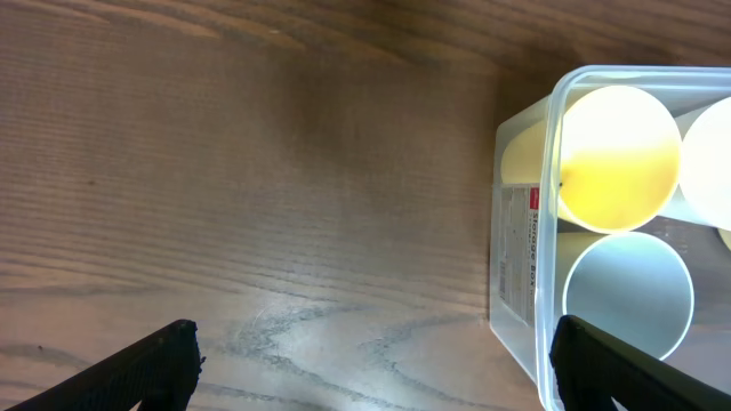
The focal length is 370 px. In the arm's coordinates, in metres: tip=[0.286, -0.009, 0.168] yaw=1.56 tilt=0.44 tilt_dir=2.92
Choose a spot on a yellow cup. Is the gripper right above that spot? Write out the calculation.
Yellow cup: at (620, 135)
Going straight down, the gripper lands at: (342, 246)
Error right in the picture: about 0.162 m
Error up in the picture: about 0.076 m
Picture right, in the arm's axes = (cos(yaw), sin(yaw)) = (cos(1.56), sin(1.56)) = (0.011, 1.000)
Picture up, in the arm's axes = (-sin(yaw), cos(yaw)) = (-1.000, 0.011)
Move = error right * picture right + error up * picture up = 0.162 * (0.011, 1.000) + 0.076 * (-1.000, 0.011) = (-0.074, 0.163) m
Goal = tip + move = (0.286, -0.009) + (-0.074, 0.163) = (0.212, 0.154) m
Length of the move = sqrt((-0.074)^2 + 0.163^2) = 0.179 m
Lined up (within 0.02 m)? 0.179 >= 0.02, so no
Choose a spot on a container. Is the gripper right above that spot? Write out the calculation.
Container: at (689, 87)
Going straight down, the gripper lands at: (342, 246)
Error right in the picture: about 0.181 m
Error up in the picture: about 0.098 m
Picture right, in the arm's axes = (cos(yaw), sin(yaw)) = (cos(1.56), sin(1.56)) = (0.011, 1.000)
Picture up, in the arm's axes = (-sin(yaw), cos(yaw)) = (-1.000, 0.011)
Move = error right * picture right + error up * picture up = 0.181 * (0.011, 1.000) + 0.098 * (-1.000, 0.011) = (-0.096, 0.182) m
Goal = tip + move = (0.286, -0.009) + (-0.096, 0.182) = (0.190, 0.173) m
Length of the move = sqrt((-0.096)^2 + 0.182^2) = 0.206 m
Lined up (within 0.02 m)? 0.206 >= 0.02, so no
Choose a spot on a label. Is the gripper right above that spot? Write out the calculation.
Label: at (519, 195)
Going straight down, the gripper lands at: (342, 246)
Error right in the picture: about 0.106 m
Error up in the picture: about 0.038 m
Picture right, in the arm's axes = (cos(yaw), sin(yaw)) = (cos(1.56), sin(1.56)) = (0.011, 1.000)
Picture up, in the arm's axes = (-sin(yaw), cos(yaw)) = (-1.000, 0.011)
Move = error right * picture right + error up * picture up = 0.106 * (0.011, 1.000) + 0.038 * (-1.000, 0.011) = (-0.037, 0.106) m
Goal = tip + move = (0.286, -0.009) + (-0.037, 0.106) = (0.249, 0.097) m
Length of the move = sqrt((-0.037)^2 + 0.106^2) = 0.112 m
Lined up (within 0.02 m)? 0.112 >= 0.02, so no
